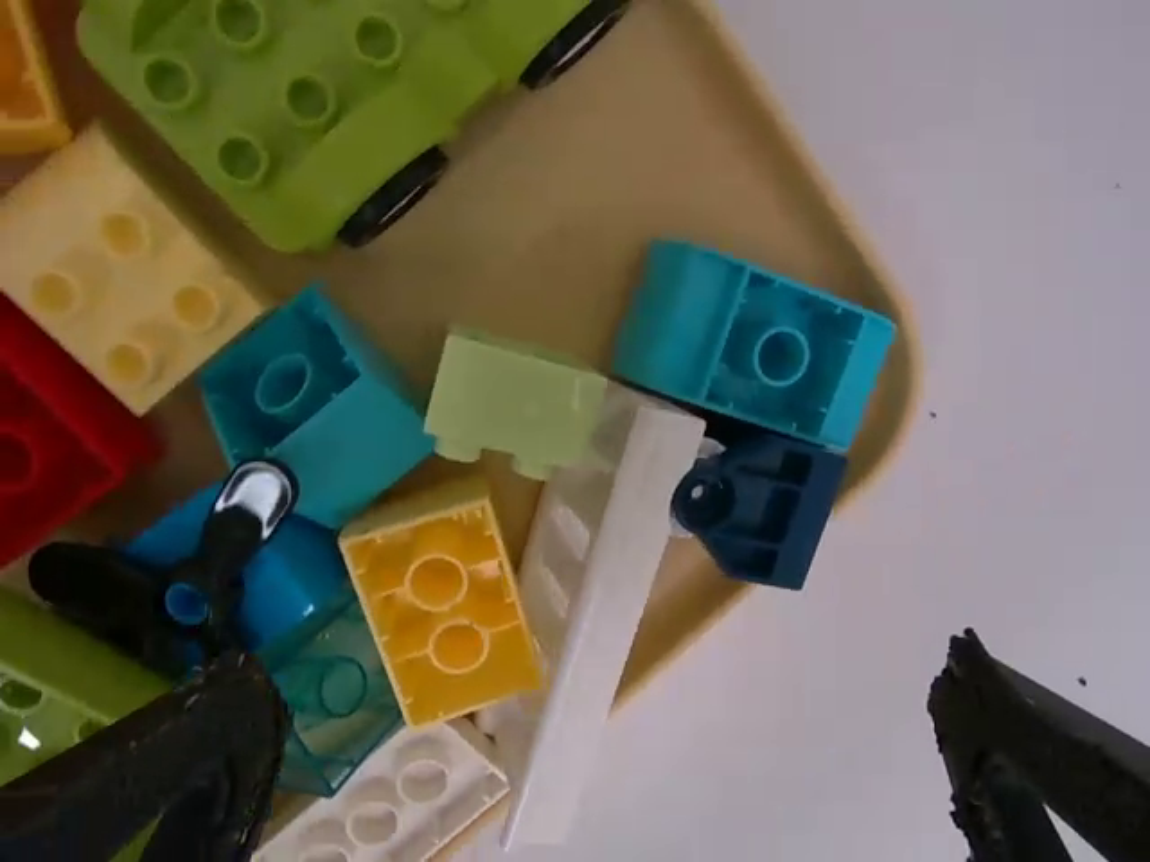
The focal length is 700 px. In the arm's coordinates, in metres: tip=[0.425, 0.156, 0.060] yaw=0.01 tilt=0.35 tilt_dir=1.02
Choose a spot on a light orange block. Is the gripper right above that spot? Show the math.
Light orange block: pixel (424, 555)
Going straight down, the gripper lands at: (534, 535)
Error right in the image ≈ -0.025 m
Error up in the image ≈ 0.000 m
Image right, in the arm's axes = (cos(yaw), sin(yaw)) = (cos(0.01), sin(0.01)) = (1.000, 0.010)
Image up, in the arm's axes = (-sin(yaw), cos(yaw)) = (-0.010, 1.000)
Move = error right × image right + error up × image up = -0.025 × (1.000, 0.010) + 0.000 × (-0.010, 1.000) = (-0.025, 0.000) m
Goal = tip + move = (0.425, 0.156) + (-0.025, 0.000) = (0.400, 0.156) m
Length of the move = √((-0.025)² + 0.000²) = 0.025 m
Lined up (within 0.02 m)? 0.025 ≥ 0.02, so no
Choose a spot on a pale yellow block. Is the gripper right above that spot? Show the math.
Pale yellow block: pixel (101, 264)
Going straight down, the gripper lands at: (534, 535)
Error right in the image ≈ -0.080 m
Error up in the image ≈ 0.061 m
Image right, in the arm's axes = (cos(yaw), sin(yaw)) = (cos(0.01), sin(0.01)) = (1.000, 0.010)
Image up, in the arm's axes = (-sin(yaw), cos(yaw)) = (-0.010, 1.000)
Move = error right × image right + error up × image up = -0.080 × (1.000, 0.010) + 0.061 × (-0.010, 1.000) = (-0.081, 0.060) m
Goal = tip + move = (0.425, 0.156) + (-0.081, 0.060) = (0.344, 0.216) m
Length of the move = √((-0.081)² + 0.060²) = 0.101 m
Lined up (within 0.02 m)? 0.101 ≥ 0.02, so no
